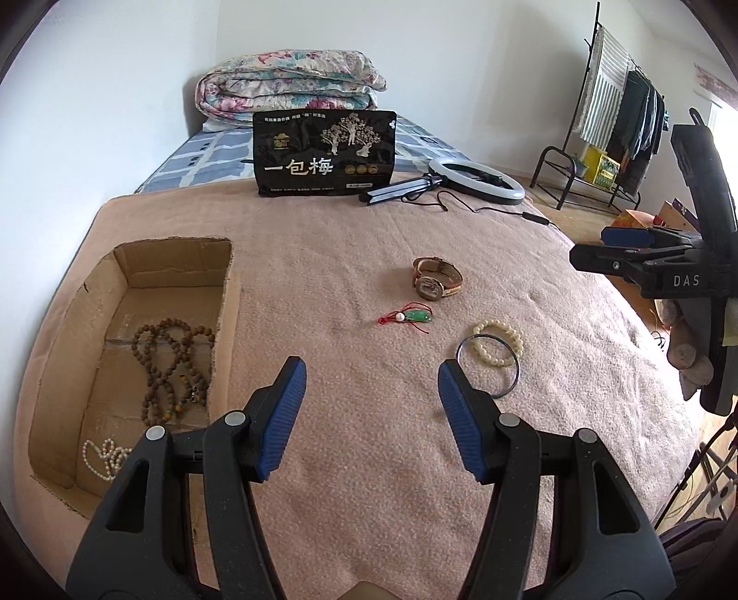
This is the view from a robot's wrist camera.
Question: By what amount is the surface at [396, 174] deeper than the surface at [175, 234]?
A: 37.1 inches
B: 18.7 inches
C: 4.8 inches
D: 9.5 inches
Answer: D

Question: Does the surface at [497, 70] sit beyond the 20 inches mark from the camera?
A: No
B: Yes
Answer: B

Question: Compute the depth of the surface at [398, 199] in camera coordinates.
A: 19.5 inches
B: 34.8 inches
Answer: A

Question: Q: distance between the surface at [356, 125] and the surface at [497, 70]?
A: 67.0 inches
B: 512.6 inches
C: 260.1 inches
D: 132.0 inches
Answer: A

Question: Measure how far the surface at [175, 234] and the surface at [364, 324] are from each other.
A: 12.3 inches
B: 8.0 inches
Answer: A

Question: Distance of the surface at [364, 324] from the lens?
A: 37.1 inches
B: 11.0 inches
C: 20.2 inches
D: 6.0 inches
Answer: B

Question: Looking at this photo, is the surface at [356, 125] or the surface at [471, 63] farther from where the picture was taken?
A: the surface at [356, 125]
B: the surface at [471, 63]
Answer: B

Question: What is the distance between the surface at [471, 63] and the surface at [396, 174], measured point to point?
A: 18.7 inches
B: 32.7 inches
C: 57.0 inches
D: 10.7 inches
Answer: C

